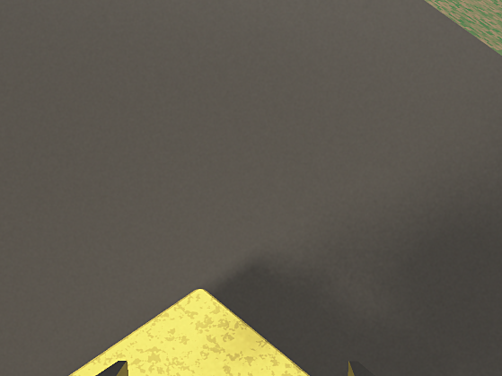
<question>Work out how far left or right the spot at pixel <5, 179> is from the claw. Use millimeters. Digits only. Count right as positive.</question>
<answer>-147</answer>
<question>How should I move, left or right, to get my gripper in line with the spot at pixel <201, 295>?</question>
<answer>left</answer>
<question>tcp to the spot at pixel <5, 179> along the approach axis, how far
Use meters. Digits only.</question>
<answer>0.162</answer>
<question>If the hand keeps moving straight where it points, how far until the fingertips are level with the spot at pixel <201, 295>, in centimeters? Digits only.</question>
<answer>7.1</answer>
